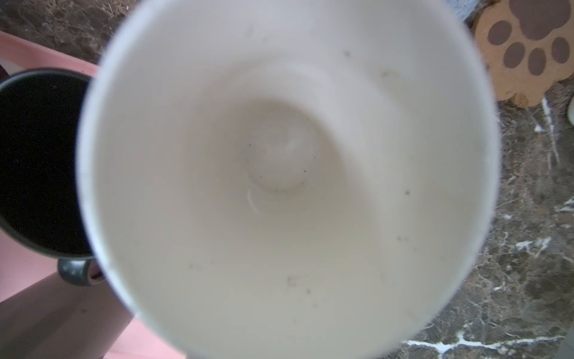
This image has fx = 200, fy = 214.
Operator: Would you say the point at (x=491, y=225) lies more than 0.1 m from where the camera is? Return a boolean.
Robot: true
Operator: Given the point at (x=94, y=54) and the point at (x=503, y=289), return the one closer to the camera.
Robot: the point at (x=94, y=54)
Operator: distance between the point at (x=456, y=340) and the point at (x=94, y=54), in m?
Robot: 0.476 m
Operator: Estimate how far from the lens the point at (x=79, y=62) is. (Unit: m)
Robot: 0.161 m
